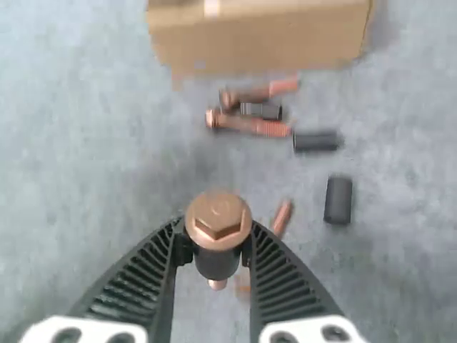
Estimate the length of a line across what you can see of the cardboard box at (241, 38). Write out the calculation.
True size ~ 17.8 cm
Opposite edges: (152, 38), (363, 38)
Size in pixels = 363 - 152 = 211 px
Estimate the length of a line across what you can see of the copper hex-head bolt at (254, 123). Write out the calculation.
True size ~ 7.8 cm
Opposite edges: (206, 117), (291, 129)
Size in pixels = sqrt((291 - 206)**2 + (129 - 117)**2) = 86 px
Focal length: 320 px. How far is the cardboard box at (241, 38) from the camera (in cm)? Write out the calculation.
Distance from the camera = focal length * true size / size in pixels = 320 * 17.8 / 211 = 27.0 cm
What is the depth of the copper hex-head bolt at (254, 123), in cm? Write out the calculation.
Distance from the camera = focal length * true size / size in pixels = 320 * 7.8 / 86 = 29.0 cm
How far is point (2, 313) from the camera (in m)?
0.250
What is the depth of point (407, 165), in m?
0.254
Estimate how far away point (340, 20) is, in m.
0.252
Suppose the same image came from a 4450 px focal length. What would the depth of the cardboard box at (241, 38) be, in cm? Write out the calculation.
Distance from the camera = focal length * true size / size in pixels = 4450 * 17.8 / 211 = 375.4 cm
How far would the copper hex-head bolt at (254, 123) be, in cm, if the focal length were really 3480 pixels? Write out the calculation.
Distance from the camera = focal length * true size / size in pixels = 3480 * 7.8 / 86 = 315.6 cm
